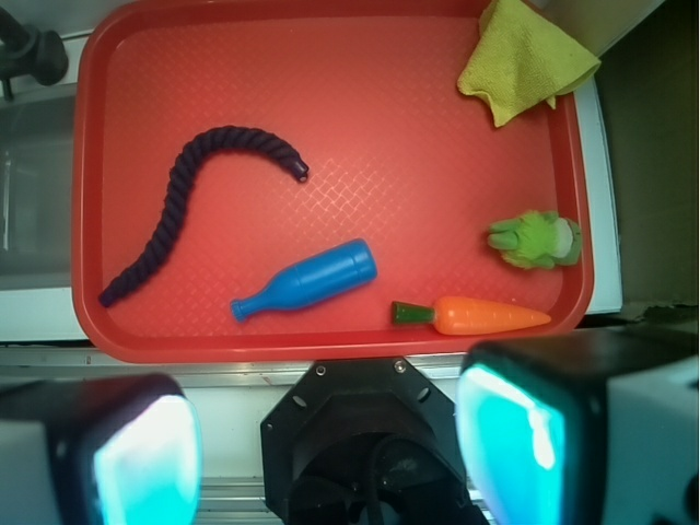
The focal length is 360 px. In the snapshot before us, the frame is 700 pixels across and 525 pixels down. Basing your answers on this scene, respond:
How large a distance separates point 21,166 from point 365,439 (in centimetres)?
34.5

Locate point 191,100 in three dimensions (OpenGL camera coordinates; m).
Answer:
(-0.114, 0.137, -0.287)

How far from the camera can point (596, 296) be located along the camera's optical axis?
29.1cm

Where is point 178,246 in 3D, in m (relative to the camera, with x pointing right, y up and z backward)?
(-0.120, 0.016, -0.280)

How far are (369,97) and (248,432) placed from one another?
0.929ft

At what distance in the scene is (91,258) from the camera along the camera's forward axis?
0.271 metres

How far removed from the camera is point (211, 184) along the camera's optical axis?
11.16 inches

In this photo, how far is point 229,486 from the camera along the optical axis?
0.895ft

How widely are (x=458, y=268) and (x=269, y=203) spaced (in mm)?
158

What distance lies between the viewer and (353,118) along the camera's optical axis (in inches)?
11.41

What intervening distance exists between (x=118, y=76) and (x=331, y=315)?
0.875ft

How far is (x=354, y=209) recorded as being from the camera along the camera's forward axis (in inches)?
11.25

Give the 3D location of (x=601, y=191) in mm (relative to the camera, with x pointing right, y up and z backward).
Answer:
(230, 65, -295)

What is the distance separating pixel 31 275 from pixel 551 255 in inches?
16.09

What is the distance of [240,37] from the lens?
29.1 centimetres

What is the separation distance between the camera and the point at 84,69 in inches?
10.81

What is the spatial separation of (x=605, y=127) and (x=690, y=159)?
0.089 m

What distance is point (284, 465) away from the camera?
25.5cm
